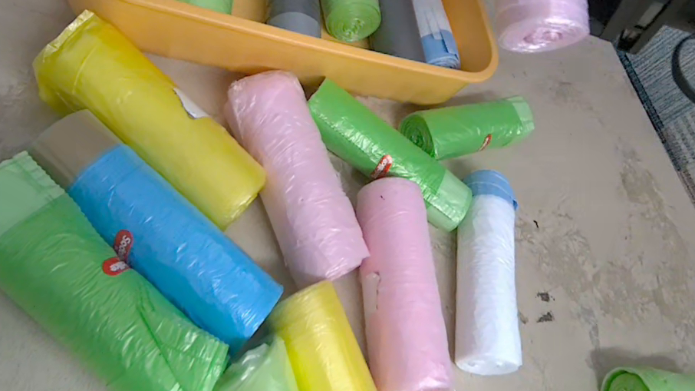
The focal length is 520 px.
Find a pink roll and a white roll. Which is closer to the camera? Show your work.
Pink roll: pixel (406, 342), depth ≈ 31.1 cm
White roll: pixel (489, 336), depth ≈ 35.3 cm
Depths: 31.1 < 35.3
Answer: pink roll
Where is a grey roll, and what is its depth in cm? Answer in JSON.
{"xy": [396, 38], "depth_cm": 45.4}
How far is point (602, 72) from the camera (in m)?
0.721
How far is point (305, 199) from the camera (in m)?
0.322
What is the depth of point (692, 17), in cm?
27.3
